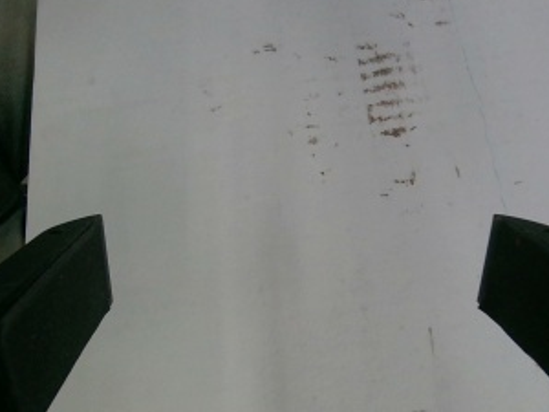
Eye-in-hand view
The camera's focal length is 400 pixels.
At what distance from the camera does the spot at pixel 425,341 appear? roughly 23.4 cm
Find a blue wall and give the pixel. The camera can't see the blue wall from here.
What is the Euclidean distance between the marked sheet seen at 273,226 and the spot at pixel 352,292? roughly 6.1 cm
